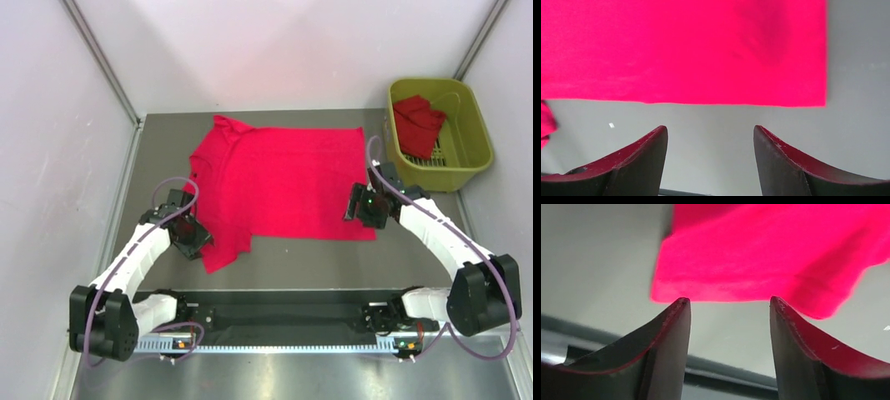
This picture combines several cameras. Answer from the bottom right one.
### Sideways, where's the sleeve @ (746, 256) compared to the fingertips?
11mm right.

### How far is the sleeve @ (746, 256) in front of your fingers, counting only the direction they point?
Close to 51mm.

